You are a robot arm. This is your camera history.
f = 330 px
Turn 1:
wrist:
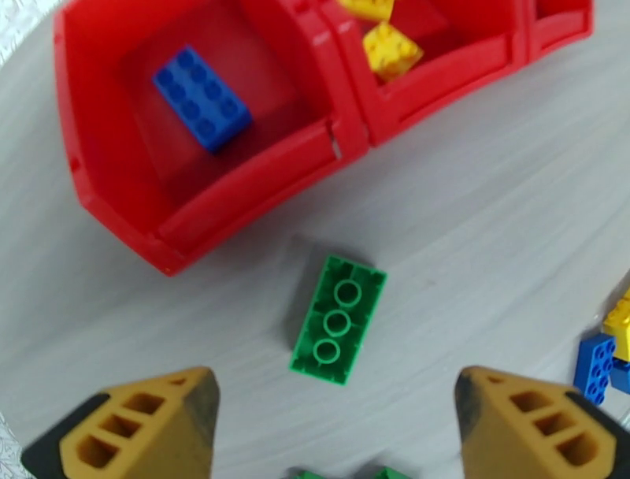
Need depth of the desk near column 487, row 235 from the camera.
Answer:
About 18.6cm.
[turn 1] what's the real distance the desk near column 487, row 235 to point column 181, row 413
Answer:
Estimated: 18.6cm.
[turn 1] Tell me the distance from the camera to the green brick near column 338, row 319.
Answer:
16.9cm, roughly.
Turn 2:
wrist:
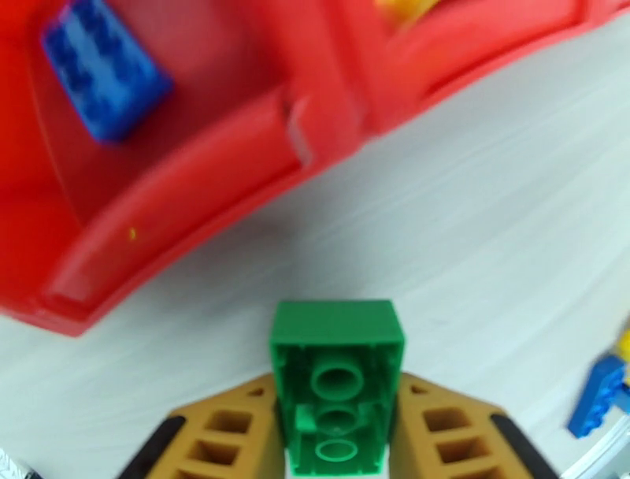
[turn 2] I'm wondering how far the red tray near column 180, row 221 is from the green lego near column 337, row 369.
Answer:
That's roughly 5.6cm.
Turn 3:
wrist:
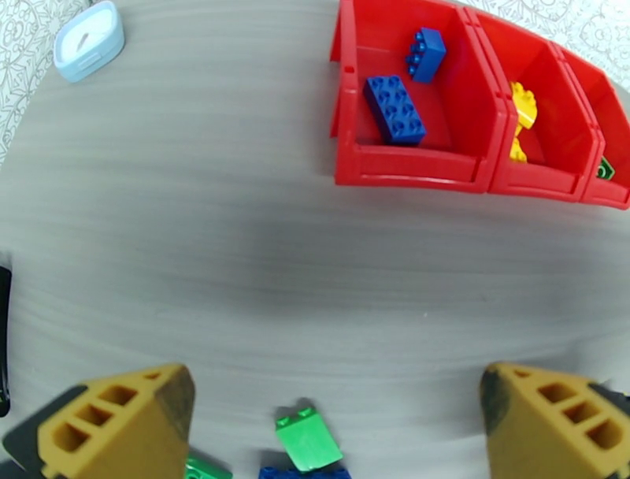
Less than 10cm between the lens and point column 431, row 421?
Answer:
no
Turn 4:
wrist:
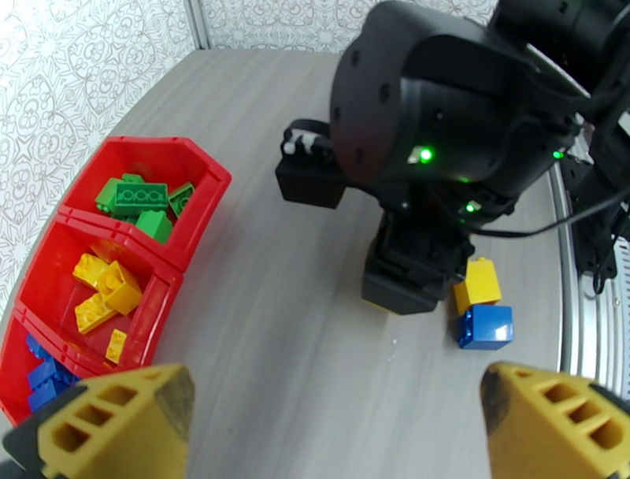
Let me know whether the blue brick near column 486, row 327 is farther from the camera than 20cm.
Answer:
yes
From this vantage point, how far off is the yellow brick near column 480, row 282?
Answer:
The yellow brick near column 480, row 282 sits about 25.9cm away.
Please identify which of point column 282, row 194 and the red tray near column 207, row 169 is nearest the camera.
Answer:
Point column 282, row 194 is nearer.
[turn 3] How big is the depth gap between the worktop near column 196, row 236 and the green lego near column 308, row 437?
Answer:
Approximately 4.7cm.
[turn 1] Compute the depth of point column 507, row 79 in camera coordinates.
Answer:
About 19.0cm from the camera.
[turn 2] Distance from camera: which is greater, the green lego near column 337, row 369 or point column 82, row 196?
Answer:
point column 82, row 196
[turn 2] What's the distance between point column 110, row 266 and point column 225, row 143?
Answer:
4.8cm or so.
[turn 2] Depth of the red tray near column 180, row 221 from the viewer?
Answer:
The camera is 7.7cm from the red tray near column 180, row 221.
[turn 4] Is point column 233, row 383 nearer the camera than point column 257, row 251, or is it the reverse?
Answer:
Point column 233, row 383, it seems.
